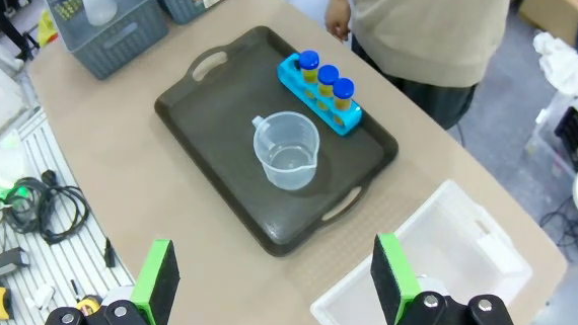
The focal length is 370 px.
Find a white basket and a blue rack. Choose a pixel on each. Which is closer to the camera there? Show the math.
White basket: at (463, 257), depth ~ 53.0 cm
Blue rack: at (344, 120), depth ~ 60.1 cm
Depths: 53.0 < 60.1
Closer to the camera: white basket
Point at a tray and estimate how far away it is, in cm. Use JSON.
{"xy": [231, 85], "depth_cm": 71.7}
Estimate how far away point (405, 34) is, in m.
0.649
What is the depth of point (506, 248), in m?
0.470
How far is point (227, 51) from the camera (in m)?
0.736
